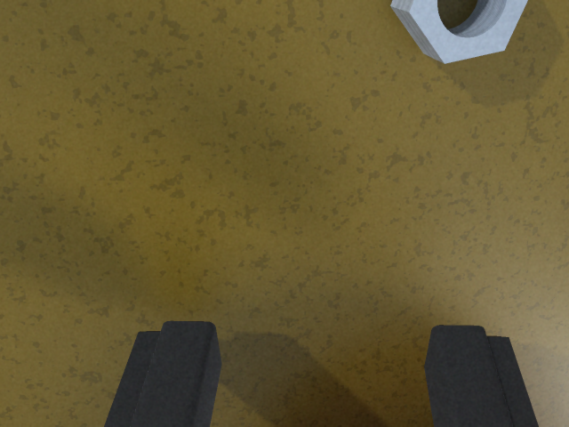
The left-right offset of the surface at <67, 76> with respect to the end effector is 4.4 cm left.
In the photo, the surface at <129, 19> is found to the left of the gripper.
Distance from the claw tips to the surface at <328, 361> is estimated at 2.5 cm.
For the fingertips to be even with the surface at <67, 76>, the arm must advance 1.6 cm.
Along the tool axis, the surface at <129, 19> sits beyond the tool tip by 2.0 cm.
